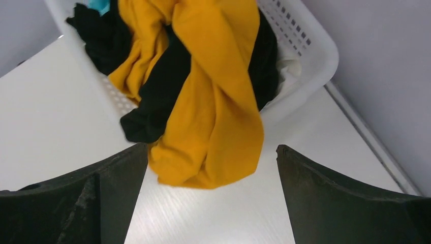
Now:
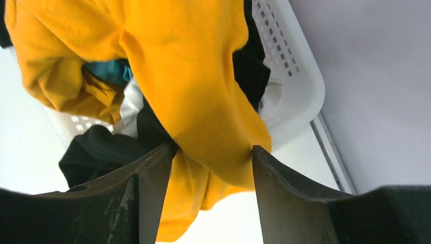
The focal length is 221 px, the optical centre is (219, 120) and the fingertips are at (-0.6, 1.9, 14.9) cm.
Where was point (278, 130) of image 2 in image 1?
[299, 90]
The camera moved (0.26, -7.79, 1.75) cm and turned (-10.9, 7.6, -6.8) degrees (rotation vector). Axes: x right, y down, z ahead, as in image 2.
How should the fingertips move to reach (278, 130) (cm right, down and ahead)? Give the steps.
Match in image 1: (299, 90)
Lens distortion: small
Corrected for the turn = (299, 90) rotated by (10.9, -7.6, 6.8) degrees = (275, 56)
Parallax in y = 56 - 130 = -74 px
Pixels from centre = 56 - 120 = -64 px
Depth = (focal length · move down - pixels from centre · move ahead) / parallax = (221 · (-7.79) - (-64) · 1.75) / (-74) = (-1721.59 - (-112)) / (-74) = -1609.59 / (-74) = 21.8 cm
Right of the camera = (x - centre x) · depth / focal length = (278 - 219) · 21.8 / 221 = 5.8 cm
Down from the camera = (y - centre y) · depth / focal length = (130 - 120) · 21.8 / 221 = 1.0 cm
From the fingertips = (right, down, depth) - fingertips = (5.8, 1.0, 21.8) - (-0.6, 1.9, 14.9) = (6.4, -0.9, 6.9) cm
Is that point where the fingertips would close? no
